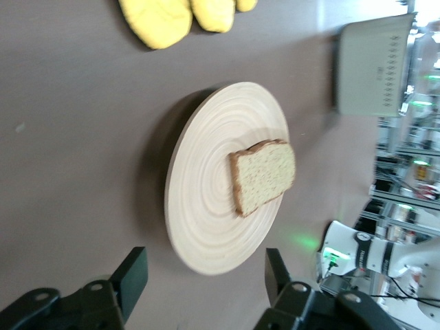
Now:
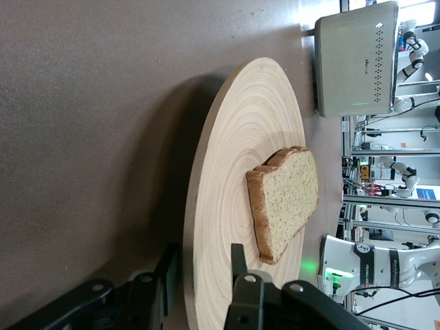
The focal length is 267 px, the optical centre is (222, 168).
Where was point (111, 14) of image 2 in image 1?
[145, 66]
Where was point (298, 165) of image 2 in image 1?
[275, 153]
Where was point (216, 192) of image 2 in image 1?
[198, 162]
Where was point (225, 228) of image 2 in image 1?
[206, 185]
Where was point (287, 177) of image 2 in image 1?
[263, 160]
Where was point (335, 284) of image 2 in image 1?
[331, 263]
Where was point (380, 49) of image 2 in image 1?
[392, 59]
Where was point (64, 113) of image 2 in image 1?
[119, 116]
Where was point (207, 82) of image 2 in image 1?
[205, 94]
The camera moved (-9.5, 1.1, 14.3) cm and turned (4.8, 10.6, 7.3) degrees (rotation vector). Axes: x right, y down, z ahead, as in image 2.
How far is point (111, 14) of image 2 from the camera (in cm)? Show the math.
In image 1: (145, 66)
Lens distortion: small
Corrected for the turn = (145, 66) rotated by (-4.8, -10.6, -7.3) degrees = (79, 98)
Disparity in y = 98 - 14 = 84 px
Pixels from centre = 98 - 168 = -70 px
Depth = (focal length · move down - pixels from centre · move ahead) / disparity = (267 · 1.1 - (-70) · 14.3) / 84 = (293.7 - (-1001)) / 84 = 1294.7 / 84 = 15.4 cm
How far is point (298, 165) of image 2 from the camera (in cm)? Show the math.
In image 1: (275, 153)
Lens distortion: small
Corrected for the turn = (275, 153) rotated by (-4.8, -10.6, -7.3) degrees = (224, 172)
Disparity in x = 224 - 298 = -74 px
Pixels from centre = 224 - 222 = 2 px
Depth = (focal length · move right - pixels from centre · move ahead) / disparity = (267 · (-9.5) - 2 · 14.3) / (-74) = (-2536.5 - 28.6) / (-74) = -2565.1 / (-74) = 34.7 cm
